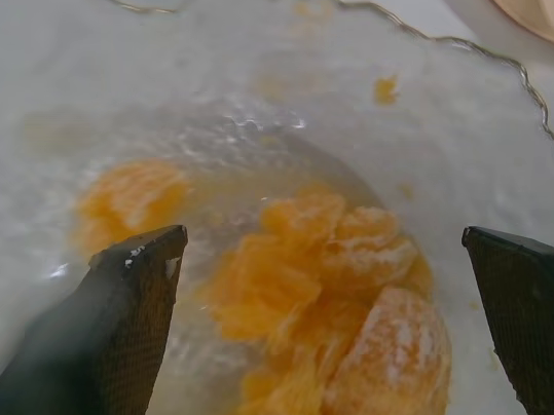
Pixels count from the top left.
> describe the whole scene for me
A close, slightly blurry view of peeled citrus pieces clumped on a pale, wet-looking surface, with one more piece off to the left. Two dark gripper fingers reach in from the left and right sides. A thin wavy strand runs along the top right, and small orange bits are scattered about.
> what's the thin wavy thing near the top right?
a thin wire or cord
> the point at <316, 73> or the point at <431, 386> nearer to camera
the point at <431, 386>
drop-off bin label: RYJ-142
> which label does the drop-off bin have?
RYJ-142
> Measure the point at <261, 413> to the peeled orange segments at <319, 308>, straight line. Roughly is fine. Say it as you would aloud.
three centimetres
> Camera distance of the peeled orange segments at <319, 308>? Roughly is fine. Say it as you would aloud.
thirteen centimetres
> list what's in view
peeled citrus pieces, pale wet surface, thin wire or cord, gripper fingers
